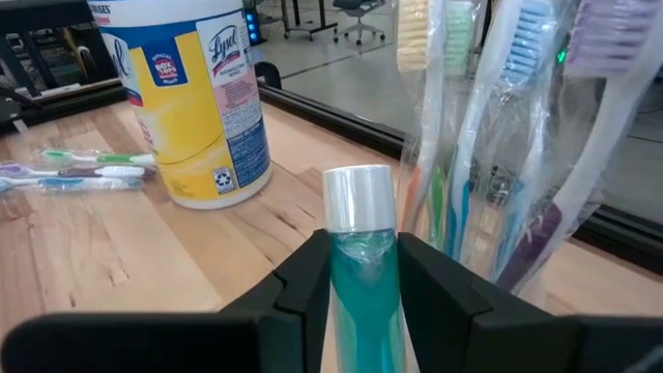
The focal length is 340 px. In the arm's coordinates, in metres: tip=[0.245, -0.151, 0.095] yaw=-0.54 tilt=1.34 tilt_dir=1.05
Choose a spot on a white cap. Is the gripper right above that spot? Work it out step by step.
White cap: pixel (359, 205)
Where the gripper would land: (363, 245)
Error right in the image ≈ -0.001 m
Error up in the image ≈ 0.001 m
Image right, in the arm's axes = (cos(yaw), sin(yaw)) = (cos(-0.54), sin(-0.54)) = (0.858, -0.514)
Image up, in the arm's axes = (-sin(yaw), cos(yaw)) = (0.514, 0.858)
Move = error right * image right + error up * image up = -0.001 * (0.858, -0.514) + 0.001 * (0.514, 0.858) = (0.000, 0.001) m
Goal = tip + move = (0.245, -0.151) + (0.000, 0.001) = (0.245, -0.150) m
Distance to move = sqrt(0.000^2 + 0.001^2) = 0.001 m
Lined up (within 0.02 m)? 0.001 < 0.02, so yes
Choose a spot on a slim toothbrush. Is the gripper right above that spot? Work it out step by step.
Slim toothbrush: pixel (508, 68)
Where the gripper would land: (363, 245)
Error right in the image ≈ 0.052 m
Error up in the image ≈ 0.036 m
Image right, in the arm's axes = (cos(yaw), sin(yaw)) = (cos(-0.54), sin(-0.54)) = (0.858, -0.514)
Image up, in the arm's axes = (-sin(yaw), cos(yaw)) = (0.514, 0.858)
Move = error right * image right + error up * image up = 0.052 * (0.858, -0.514) + 0.036 * (0.514, 0.858) = (0.063, 0.004) m
Goal = tip + move = (0.245, -0.151) + (0.063, 0.004) = (0.308, -0.147) m
Distance to move = sqrt(0.063^2 + 0.004^2) = 0.063 m
Lined up (within 0.02 m)? 0.063 >= 0.02, so no
